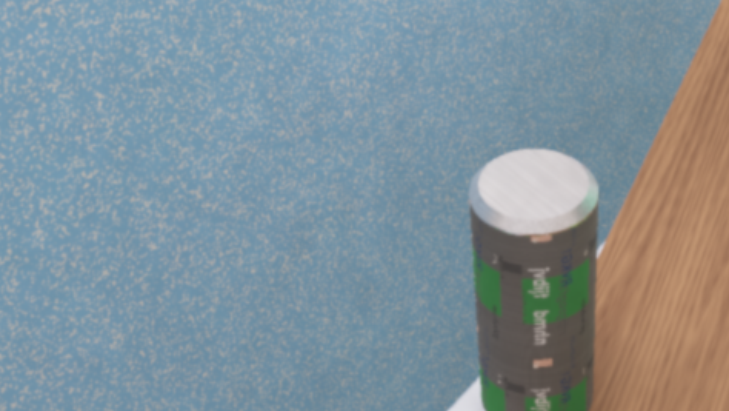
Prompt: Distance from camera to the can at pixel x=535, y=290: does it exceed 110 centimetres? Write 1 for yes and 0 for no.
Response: 0

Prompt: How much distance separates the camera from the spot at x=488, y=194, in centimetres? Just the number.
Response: 48

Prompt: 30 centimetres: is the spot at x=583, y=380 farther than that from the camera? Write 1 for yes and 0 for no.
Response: 1

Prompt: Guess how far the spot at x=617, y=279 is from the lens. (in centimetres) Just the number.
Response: 62

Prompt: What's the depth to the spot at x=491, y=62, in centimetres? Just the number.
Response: 112

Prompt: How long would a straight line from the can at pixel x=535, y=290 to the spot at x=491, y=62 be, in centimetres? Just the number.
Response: 66

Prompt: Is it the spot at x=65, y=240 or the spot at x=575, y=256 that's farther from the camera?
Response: spot at x=65, y=240

